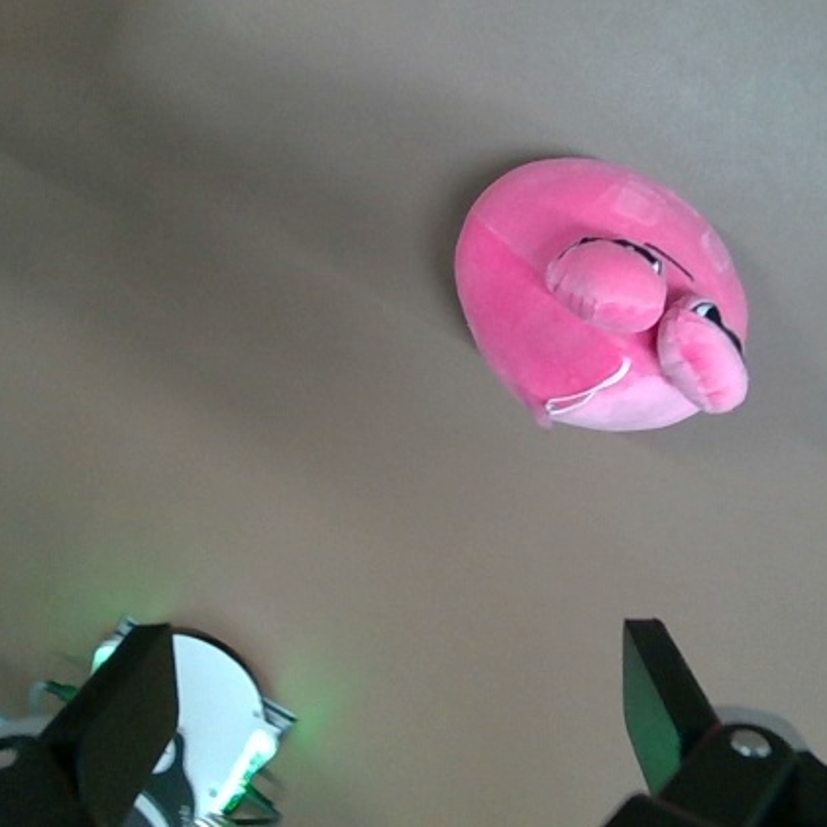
I'd like to know the width of the toy @ x=600, y=291. Answer in inches.
Approximately 6.6 in
At what distance from the camera does the toy @ x=600, y=291 appear in inches?
Approximately 13.4 in
